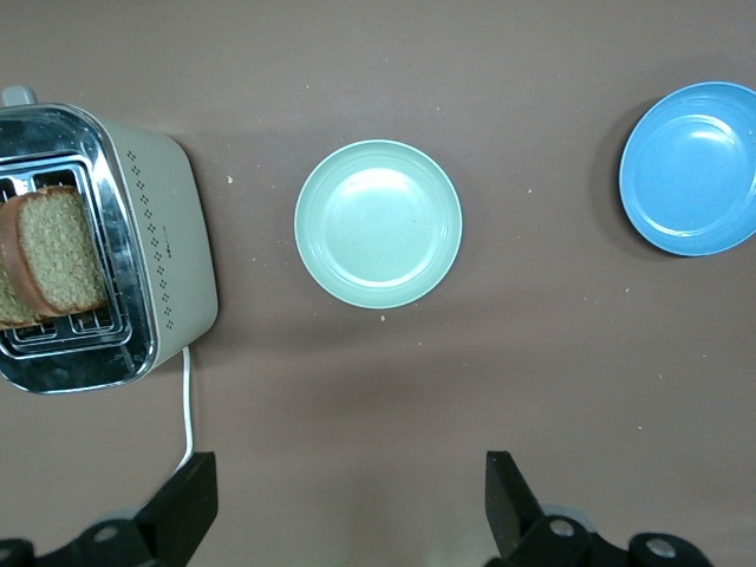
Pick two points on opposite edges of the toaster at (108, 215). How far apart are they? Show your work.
Real span ≈ 23.7 cm
Edge pixels: (108, 119), (108, 385)
Apparent span = 385 − 119 = 266 px
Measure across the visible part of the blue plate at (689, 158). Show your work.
Real span ≈ 19.2 cm
Edge pixels: (687, 86), (687, 254)
Apparent span = 254 − 86 = 168 px
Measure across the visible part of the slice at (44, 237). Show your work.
Real span ≈ 9.9 cm
Edge pixels: (32, 193), (65, 313)
Apparent span = √((65 − 32)² + (313 − 193)²) = 124 px
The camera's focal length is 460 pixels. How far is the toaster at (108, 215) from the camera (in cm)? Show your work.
Distance = focal length × real span ÷ apparent span = 460 × 23.7 ÷ 266 = 41.0 cm
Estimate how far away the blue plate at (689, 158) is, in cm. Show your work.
Distance = focal length × real span ÷ apparent span = 460 × 19.2 ÷ 168 = 52.6 cm
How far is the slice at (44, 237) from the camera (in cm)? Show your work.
Distance = focal length × real span ÷ apparent span = 460 × 9.9 ÷ 124 = 36.7 cm
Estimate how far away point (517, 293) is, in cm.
57.9
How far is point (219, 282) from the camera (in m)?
0.58
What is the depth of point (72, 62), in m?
0.53
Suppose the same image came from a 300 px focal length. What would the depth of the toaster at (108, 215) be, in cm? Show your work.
Distance = focal length × real span ÷ apparent span = 300 × 23.7 ÷ 266 = 26.7 cm
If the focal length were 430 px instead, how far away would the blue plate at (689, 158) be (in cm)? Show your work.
Distance = focal length × real span ÷ apparent span = 430 × 19.2 ÷ 168 = 49.1 cm
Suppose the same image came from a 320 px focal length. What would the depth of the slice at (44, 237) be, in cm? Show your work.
Distance = focal length × real span ÷ apparent span = 320 × 9.9 ÷ 124 = 25.5 cm
